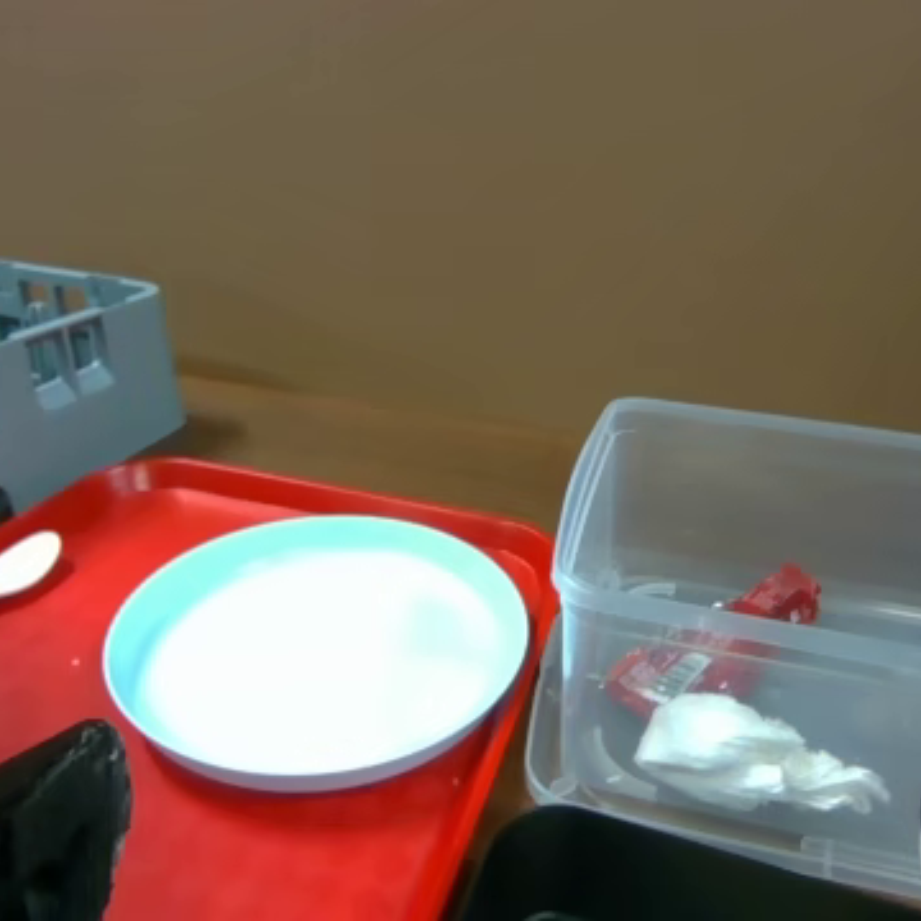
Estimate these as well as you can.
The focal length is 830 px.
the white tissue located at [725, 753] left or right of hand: Right.
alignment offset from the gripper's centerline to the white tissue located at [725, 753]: 2.7 in right; 5.8 in down.
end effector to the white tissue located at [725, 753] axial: 6.0 in.
